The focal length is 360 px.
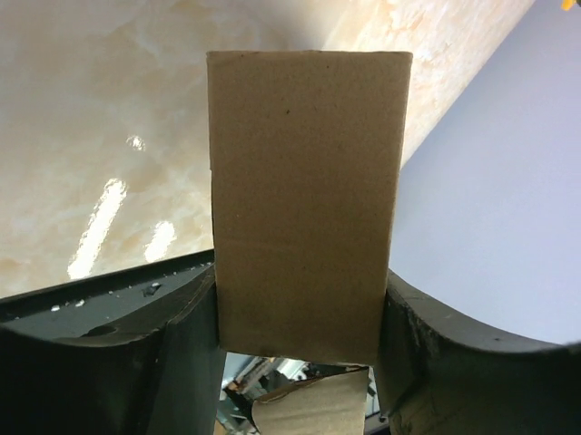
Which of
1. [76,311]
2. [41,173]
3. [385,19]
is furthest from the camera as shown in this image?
[385,19]

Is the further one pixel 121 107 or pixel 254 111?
pixel 121 107

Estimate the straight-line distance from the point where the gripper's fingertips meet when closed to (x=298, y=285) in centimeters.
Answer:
4.3

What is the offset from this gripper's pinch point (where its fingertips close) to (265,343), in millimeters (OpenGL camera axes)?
(-10, -21, 36)

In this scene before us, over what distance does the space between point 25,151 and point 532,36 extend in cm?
85.5

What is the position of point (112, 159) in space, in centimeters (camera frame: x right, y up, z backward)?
(-9.5, 3.0, -18.3)

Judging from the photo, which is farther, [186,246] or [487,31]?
[487,31]

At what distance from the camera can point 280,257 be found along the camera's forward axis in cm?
10.3

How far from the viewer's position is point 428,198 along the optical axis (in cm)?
80.0

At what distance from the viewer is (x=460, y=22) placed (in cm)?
42.7

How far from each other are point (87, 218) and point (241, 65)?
6.16 inches

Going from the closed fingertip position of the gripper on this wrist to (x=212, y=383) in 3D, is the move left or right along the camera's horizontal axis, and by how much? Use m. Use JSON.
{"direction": "left", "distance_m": 0.026}

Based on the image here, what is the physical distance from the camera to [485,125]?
736mm

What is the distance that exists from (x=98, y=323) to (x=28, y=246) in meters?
0.12

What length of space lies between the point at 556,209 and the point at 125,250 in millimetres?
780

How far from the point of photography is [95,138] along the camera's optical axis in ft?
0.55

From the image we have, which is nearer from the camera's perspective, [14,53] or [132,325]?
[132,325]

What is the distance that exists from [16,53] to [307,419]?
0.17m

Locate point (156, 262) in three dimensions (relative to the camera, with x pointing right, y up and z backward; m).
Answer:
(-0.112, -0.036, -0.287)

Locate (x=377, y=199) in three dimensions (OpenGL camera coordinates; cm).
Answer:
(2.2, 0.5, -9.6)

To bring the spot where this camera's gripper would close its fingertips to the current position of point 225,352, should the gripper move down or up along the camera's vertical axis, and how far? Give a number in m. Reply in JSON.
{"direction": "down", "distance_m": 0.028}

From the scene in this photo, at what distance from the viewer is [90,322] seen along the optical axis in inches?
10.49

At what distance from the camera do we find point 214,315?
0.11 meters

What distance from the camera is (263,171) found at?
0.314ft

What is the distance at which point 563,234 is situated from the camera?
69.3cm

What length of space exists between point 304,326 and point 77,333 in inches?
9.20

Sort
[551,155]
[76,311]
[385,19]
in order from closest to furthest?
1. [76,311]
2. [385,19]
3. [551,155]
